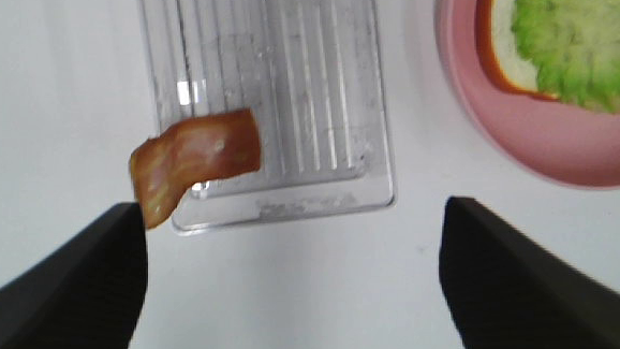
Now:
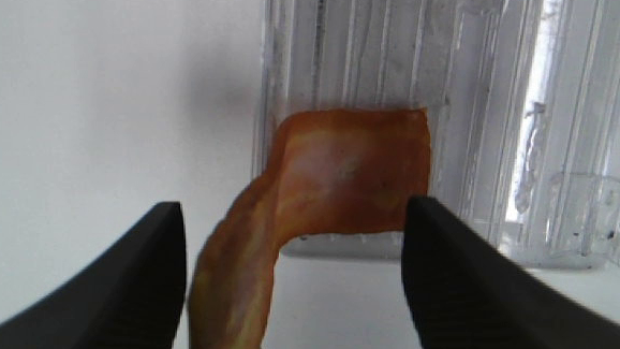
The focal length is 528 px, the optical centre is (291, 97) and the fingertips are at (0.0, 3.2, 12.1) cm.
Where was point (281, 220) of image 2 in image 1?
[184, 173]
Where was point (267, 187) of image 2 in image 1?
[163, 141]
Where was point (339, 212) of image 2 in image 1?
[218, 168]
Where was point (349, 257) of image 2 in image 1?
[229, 194]
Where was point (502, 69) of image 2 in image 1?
[282, 82]
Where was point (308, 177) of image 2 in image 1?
[197, 152]
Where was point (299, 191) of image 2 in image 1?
[193, 159]
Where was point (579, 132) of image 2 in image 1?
[329, 106]
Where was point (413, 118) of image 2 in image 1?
[245, 113]
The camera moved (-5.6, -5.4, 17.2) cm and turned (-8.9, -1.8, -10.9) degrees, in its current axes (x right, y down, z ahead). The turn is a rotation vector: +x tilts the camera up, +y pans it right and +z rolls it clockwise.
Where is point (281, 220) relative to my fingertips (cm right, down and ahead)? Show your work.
Match in image 1: (184, 173)
Lens distortion: small
Without the rotation = (184, 173) rotated by (8.9, 1.8, 10.9) degrees = (197, 71)
Parallax in y = 71 − 220 = -149 px
Pixels from centre = 71 − 97 = -26 px
Depth = (focal length × move down − pixels from centre × move ahead) / parallax = (528 × (-5.4) − (-26) × 17.2) / (-149) = (-2851.2 − (-447.2)) / (-149) = -2404 / (-149) = 16.1 cm
Right of the camera = (x − centre x) × depth / focal length = (281 − 291) × 16.1 / 528 = -0.3 cm
Down from the camera = (y − centre y) × depth / focal length = (220 − 97) × 16.1 / 528 = 3.8 cm
Offset = (right, down, depth) − fingertips = (-0.3, 3.8, 16.1) − (0.0, 3.2, 12.1) = (-0.3, 0.6, 4.0) cm
Would closing now pinch that exact spot? no
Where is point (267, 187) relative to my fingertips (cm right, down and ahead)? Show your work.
Match in image 1: (163, 141)
Lens distortion: small
Without the rotation = (163, 141) rotated by (8.9, 1.8, 10.9) degrees = (182, 36)
Parallax in y = 36 − 187 = -151 px
Pixels from centre = 36 − 97 = -61 px
Depth = (focal length × move down − pixels from centre × move ahead) / parallax = (528 × (-5.4) − (-61) × 17.2) / (-151) = (-2851.2 − (-1049.2)) / (-151) = -1802 / (-151) = 11.9 cm
Right of the camera = (x − centre x) × depth / focal length = (267 − 291) × 11.9 / 528 = -0.5 cm
Down from the camera = (y − centre y) × depth / focal length = (187 − 97) × 11.9 / 528 = 2.0 cm
Offset = (right, down, depth) − fingertips = (-0.5, 2.0, 11.9) − (0.0, 3.2, 12.1) = (-0.5, -1.2, -0.2) cm
Would closing now pinch that exact spot? maybe
